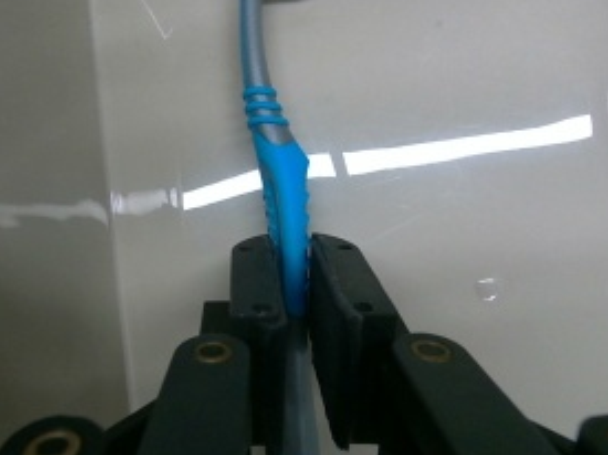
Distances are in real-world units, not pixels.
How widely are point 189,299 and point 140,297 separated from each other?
12 mm

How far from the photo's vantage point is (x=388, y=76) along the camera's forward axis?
4.94 inches

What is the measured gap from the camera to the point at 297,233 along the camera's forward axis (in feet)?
0.297

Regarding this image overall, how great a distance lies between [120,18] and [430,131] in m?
0.086

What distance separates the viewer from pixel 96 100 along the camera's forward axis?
12.0 cm

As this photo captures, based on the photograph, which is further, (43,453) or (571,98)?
(571,98)

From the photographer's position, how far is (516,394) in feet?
0.387

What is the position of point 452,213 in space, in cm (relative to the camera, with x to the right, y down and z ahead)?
(3.6, -0.3, 12.2)

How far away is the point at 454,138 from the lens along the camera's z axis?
0.124 meters

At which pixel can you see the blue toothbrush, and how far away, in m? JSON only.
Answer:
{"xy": [284, 199], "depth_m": 0.089}

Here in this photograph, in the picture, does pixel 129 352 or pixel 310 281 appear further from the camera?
pixel 129 352

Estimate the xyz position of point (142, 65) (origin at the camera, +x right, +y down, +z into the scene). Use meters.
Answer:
(-0.043, -0.043, 0.124)

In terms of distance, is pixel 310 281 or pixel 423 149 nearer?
pixel 310 281

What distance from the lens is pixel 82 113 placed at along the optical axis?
11.1 centimetres

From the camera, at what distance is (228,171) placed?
122mm

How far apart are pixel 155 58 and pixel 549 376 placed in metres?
0.126

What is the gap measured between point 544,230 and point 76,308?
11.0 centimetres

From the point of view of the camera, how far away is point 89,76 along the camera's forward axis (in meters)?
0.118
